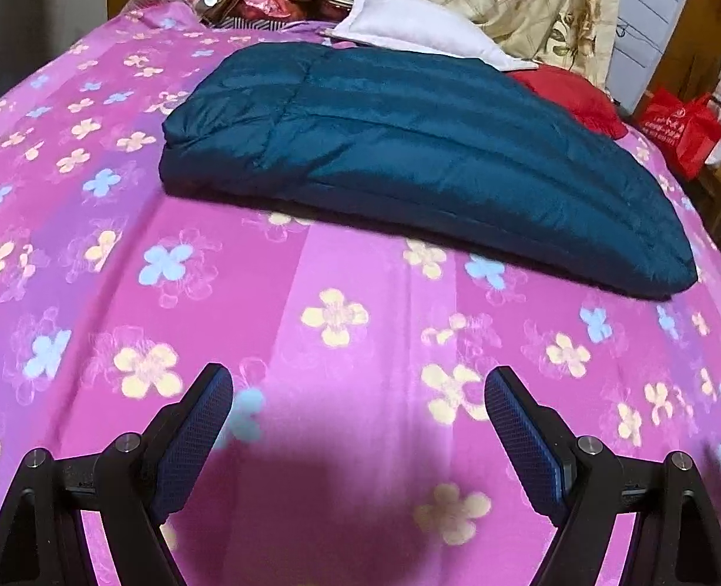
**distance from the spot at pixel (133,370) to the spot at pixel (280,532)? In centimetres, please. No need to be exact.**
Estimated: 12 cm.

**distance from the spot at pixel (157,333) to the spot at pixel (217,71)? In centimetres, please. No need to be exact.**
Estimated: 23 cm.

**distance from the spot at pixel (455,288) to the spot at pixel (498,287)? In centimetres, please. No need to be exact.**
Estimated: 4 cm.

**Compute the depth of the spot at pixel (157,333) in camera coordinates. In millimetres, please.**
Its depth is about 189 mm.

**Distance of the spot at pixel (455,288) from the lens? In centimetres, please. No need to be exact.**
Estimated at 26 cm.

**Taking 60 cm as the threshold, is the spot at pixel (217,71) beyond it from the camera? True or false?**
False

